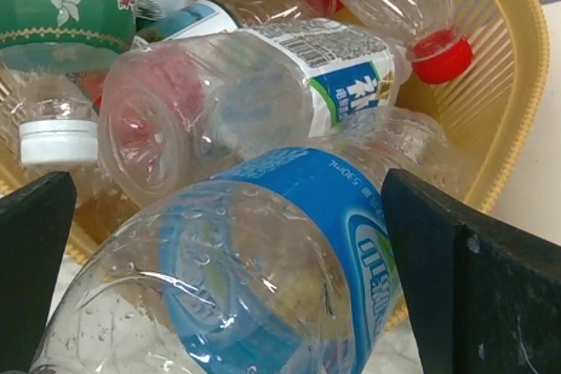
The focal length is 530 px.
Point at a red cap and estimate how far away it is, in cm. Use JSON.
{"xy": [439, 68], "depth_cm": 27.5}
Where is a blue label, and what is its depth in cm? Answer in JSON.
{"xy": [246, 347], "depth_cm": 10.0}
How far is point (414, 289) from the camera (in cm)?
12.2
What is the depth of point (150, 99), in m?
0.200
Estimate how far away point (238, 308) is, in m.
0.104
